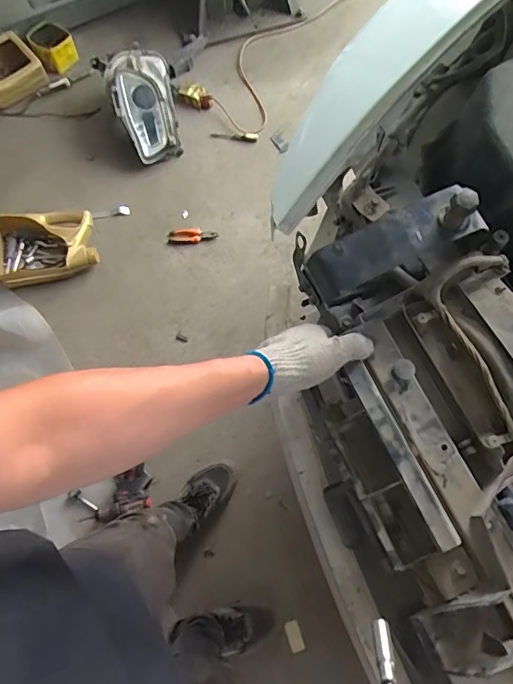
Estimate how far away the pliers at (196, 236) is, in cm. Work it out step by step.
Opposite edges: (167, 237), (218, 234)
Real span across the view ≈ 16.2 cm
Span in the image = √((218 − 167)² + (237 − 234)²) = 51 px
Focal length ≈ 490 px
Depth = focal length × real span ÷ span in the image = 490 × 16.2 ÷ 51 = 155.6 cm
